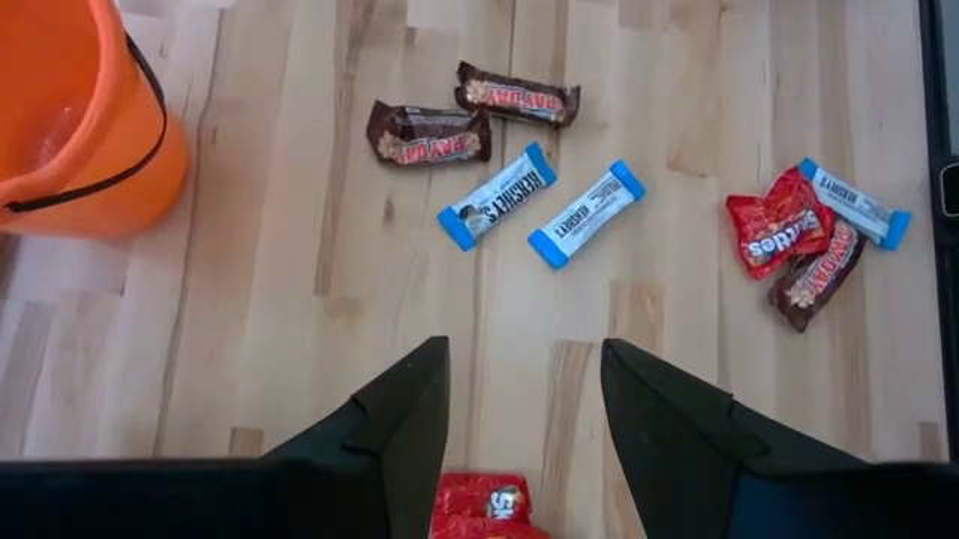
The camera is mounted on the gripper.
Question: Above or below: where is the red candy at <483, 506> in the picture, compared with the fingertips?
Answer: below

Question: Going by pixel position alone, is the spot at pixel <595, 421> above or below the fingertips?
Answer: below

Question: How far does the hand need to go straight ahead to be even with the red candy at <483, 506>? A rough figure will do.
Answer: 6 inches

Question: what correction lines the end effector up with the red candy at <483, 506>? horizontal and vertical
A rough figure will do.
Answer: left: 0 inches; down: 8 inches

